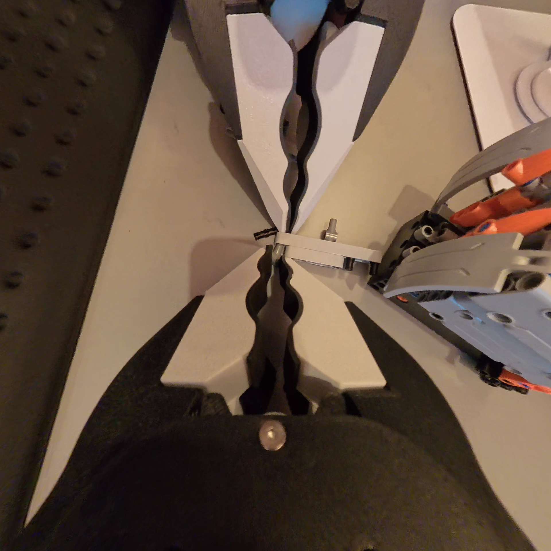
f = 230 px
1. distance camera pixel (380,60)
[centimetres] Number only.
9.9
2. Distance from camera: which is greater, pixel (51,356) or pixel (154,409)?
pixel (51,356)
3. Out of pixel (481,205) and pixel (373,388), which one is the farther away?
pixel (481,205)
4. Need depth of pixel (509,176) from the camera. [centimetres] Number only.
9.6
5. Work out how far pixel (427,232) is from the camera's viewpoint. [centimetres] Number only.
14.1
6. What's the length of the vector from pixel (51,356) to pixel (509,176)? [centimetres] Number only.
23.0
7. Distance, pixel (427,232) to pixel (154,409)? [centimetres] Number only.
16.0
